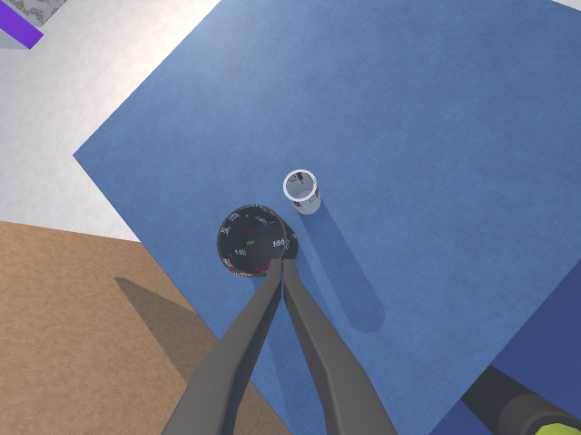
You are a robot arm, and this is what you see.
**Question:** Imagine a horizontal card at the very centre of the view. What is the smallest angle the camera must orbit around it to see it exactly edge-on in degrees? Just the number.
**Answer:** 73

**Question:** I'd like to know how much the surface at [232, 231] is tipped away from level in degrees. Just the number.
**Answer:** 89

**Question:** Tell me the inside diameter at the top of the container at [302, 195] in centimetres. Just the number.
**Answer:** 4.2

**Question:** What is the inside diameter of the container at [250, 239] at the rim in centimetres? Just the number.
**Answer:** 9.6

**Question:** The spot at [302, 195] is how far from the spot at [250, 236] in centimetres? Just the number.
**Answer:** 12.3

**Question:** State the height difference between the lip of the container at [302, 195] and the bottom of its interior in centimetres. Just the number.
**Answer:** 8.2

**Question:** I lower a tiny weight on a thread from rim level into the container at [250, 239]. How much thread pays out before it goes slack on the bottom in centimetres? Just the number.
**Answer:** 9.7

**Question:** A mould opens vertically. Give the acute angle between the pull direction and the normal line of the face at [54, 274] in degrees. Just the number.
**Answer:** 90

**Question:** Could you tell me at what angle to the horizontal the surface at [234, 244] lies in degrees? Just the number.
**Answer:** 89

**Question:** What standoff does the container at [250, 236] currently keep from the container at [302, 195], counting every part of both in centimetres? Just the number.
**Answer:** 2.9

